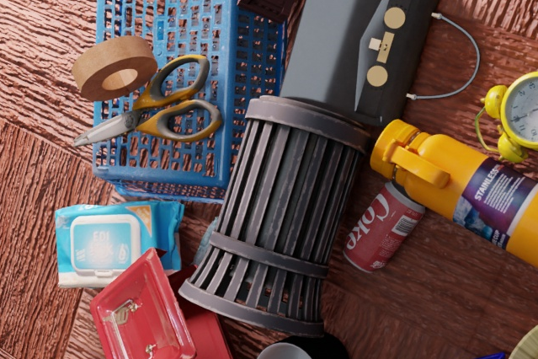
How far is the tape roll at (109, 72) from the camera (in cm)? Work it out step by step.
Endpoints: (75, 81), (152, 53)
True size ≈ 9.4 cm
Size in pixels = sqrt((152 - 75)^2 + (81 - 53)^2) = 82 px
Focal length ≈ 770 px
Distance = focal length * true size / size in pixels = 770 * 9.4 / 82 = 88.3 cm
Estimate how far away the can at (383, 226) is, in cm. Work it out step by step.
Endpoints: (407, 195), (354, 266)
True size ≈ 9.8 cm
Size in pixels = sqrt((407 - 354)^2 + (266 - 195)^2) = 89 px
Distance = focal length * true size / size in pixels = 770 * 9.8 / 89 = 84.8 cm
